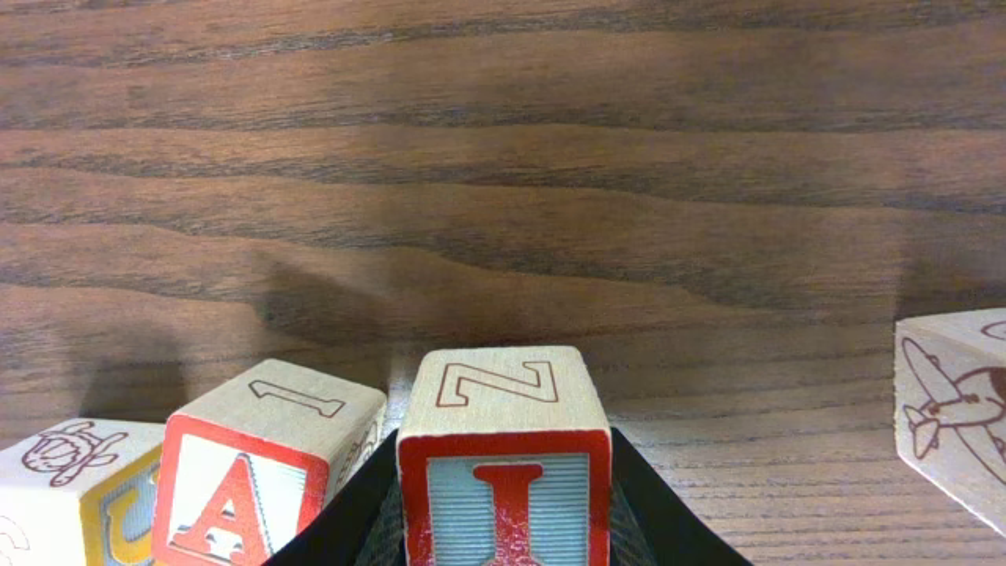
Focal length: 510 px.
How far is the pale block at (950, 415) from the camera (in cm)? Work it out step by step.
Real size ≈ 3.2 cm
Edge pixels: (950, 315), (950, 494)
Apparent size = 494 - 315 = 179 px
Distance = focal length × real size / apparent size = 510 × 3.2 / 179 = 9.1 cm
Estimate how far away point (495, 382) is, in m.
0.087
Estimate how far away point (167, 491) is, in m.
0.087
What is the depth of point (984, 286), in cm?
9.7
